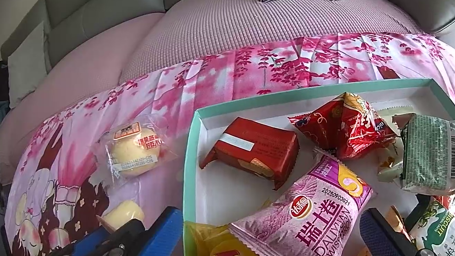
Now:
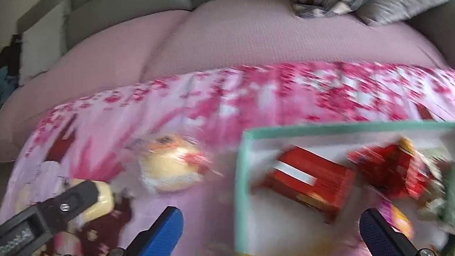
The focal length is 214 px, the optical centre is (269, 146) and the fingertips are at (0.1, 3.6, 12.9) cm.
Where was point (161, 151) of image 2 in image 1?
[123, 139]
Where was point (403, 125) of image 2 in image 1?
[360, 86]
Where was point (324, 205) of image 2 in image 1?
[267, 171]
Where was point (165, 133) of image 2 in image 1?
[130, 123]
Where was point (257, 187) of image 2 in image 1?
[208, 161]
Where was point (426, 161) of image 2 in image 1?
[382, 118]
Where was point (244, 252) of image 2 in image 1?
[191, 221]
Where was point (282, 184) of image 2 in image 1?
[225, 154]
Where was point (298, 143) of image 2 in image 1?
[245, 115]
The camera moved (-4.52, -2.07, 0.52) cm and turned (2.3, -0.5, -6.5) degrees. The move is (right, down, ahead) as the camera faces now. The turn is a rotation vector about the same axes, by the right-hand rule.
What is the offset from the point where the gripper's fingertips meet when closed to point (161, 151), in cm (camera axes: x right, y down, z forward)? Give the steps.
Match in image 1: (123, 139)
Lens distortion: too large to triangulate
Depth ≈ 16.5 cm
Right of the camera ≈ -9.2 cm
Down from the camera ≈ 0.5 cm
From the fingertips = (right, down, depth) − fingertips = (-9.2, 0.5, 16.5) − (0.1, 3.6, 12.9) = (-9.3, -3.1, 3.6) cm
If I closed now, would that point be between the fingertips? no
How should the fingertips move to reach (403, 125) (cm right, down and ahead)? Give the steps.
Match in image 1: (360, 86)
Lens distortion: too large to triangulate
Depth ≈ 20.4 cm
Right of the camera ≈ 15.0 cm
Down from the camera ≈ -2.3 cm
From the fingertips = (right, down, depth) − fingertips = (15.0, -2.3, 20.4) − (0.1, 3.6, 12.9) = (14.9, -5.9, 7.5) cm
If I closed now, would that point be between the fingertips? no
